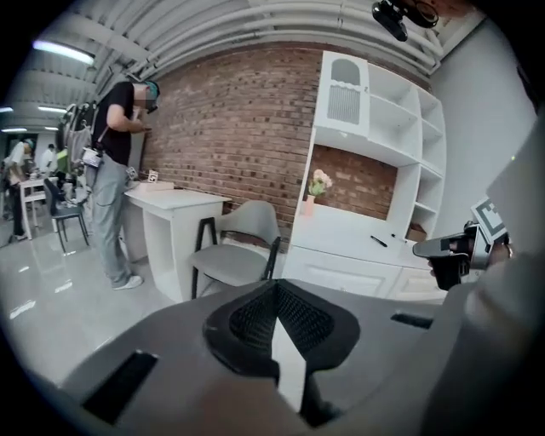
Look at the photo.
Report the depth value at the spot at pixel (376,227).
Approximately 31.5 inches

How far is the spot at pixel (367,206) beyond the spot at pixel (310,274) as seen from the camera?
Approximately 20.4 inches

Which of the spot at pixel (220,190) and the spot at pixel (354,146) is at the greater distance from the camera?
The spot at pixel (220,190)

